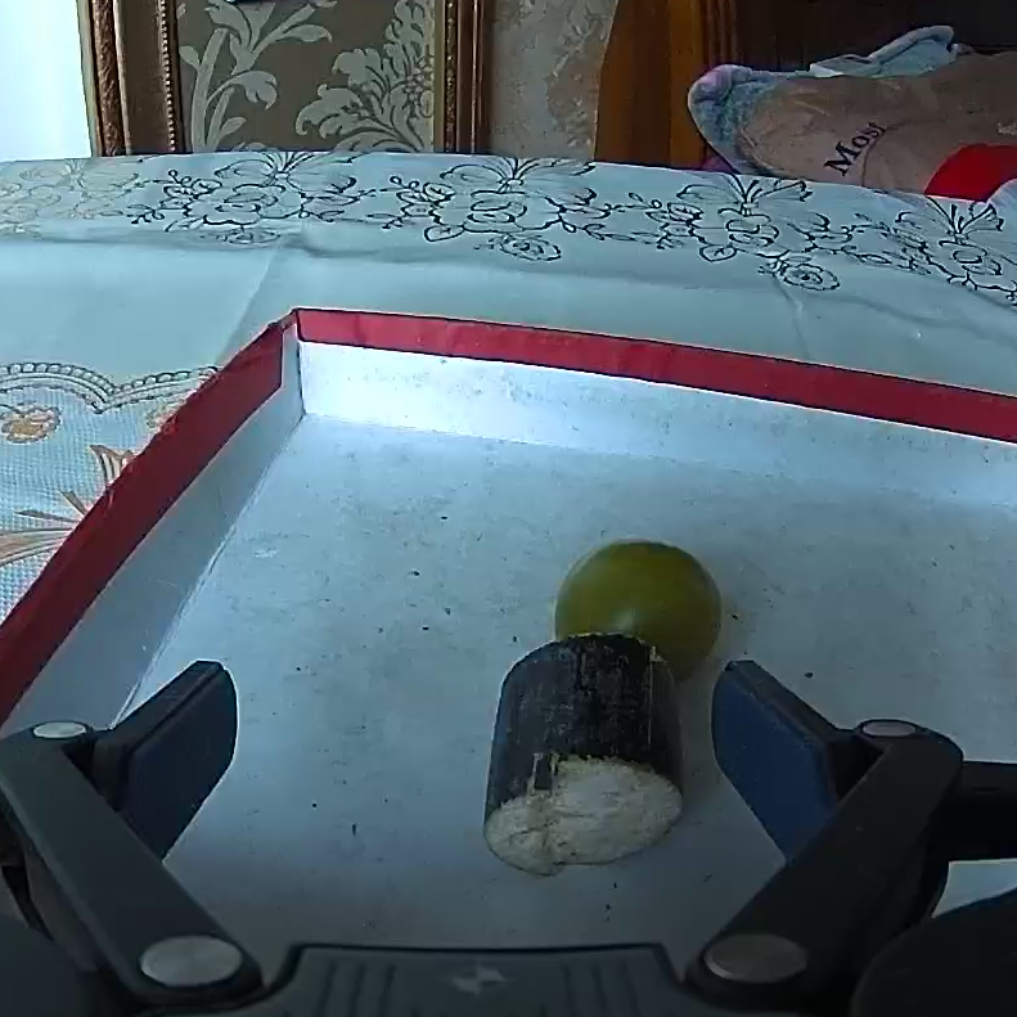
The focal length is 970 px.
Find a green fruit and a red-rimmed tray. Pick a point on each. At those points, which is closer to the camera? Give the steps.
Green fruit: at (638, 608), depth ≈ 18.3 cm
Red-rimmed tray: at (359, 332), depth ≈ 26.5 cm
Depths: 18.3 < 26.5
Closer: green fruit
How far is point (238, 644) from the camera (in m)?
0.206
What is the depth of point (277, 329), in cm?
25.9
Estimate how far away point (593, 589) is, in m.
0.189
